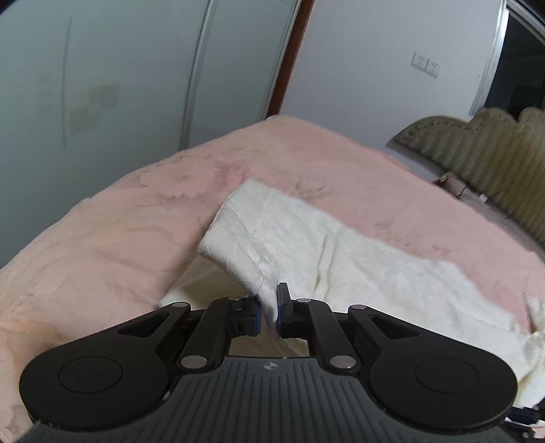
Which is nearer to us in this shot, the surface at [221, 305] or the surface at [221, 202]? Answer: surface at [221, 305]
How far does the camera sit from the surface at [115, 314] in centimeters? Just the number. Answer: 14.3
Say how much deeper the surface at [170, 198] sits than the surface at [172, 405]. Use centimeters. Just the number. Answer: 18.6
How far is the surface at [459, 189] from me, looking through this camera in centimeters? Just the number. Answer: 100.4
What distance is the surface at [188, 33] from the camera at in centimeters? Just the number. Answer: 57.0
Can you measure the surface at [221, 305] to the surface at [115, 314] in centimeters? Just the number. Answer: 10.2
